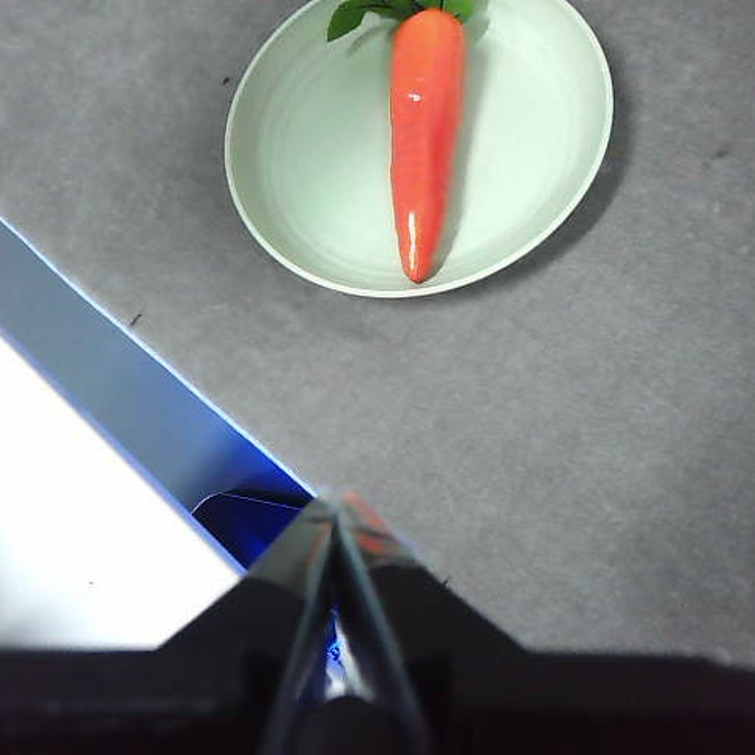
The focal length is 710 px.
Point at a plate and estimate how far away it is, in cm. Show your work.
Pixel: (309, 126)
Edges: (225, 148), (604, 148)
Span in the image = 604 − 225 = 379 px
Physical span ≈ 19.5 cm
Distance = focal length × physical span ÷ span in the image = 710 × 19.5 ÷ 379 = 36.5 cm
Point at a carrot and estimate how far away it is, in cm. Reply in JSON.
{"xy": [427, 62], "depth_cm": 35.4}
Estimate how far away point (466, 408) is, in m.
0.340
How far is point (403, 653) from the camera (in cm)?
7.8
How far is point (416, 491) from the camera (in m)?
0.334
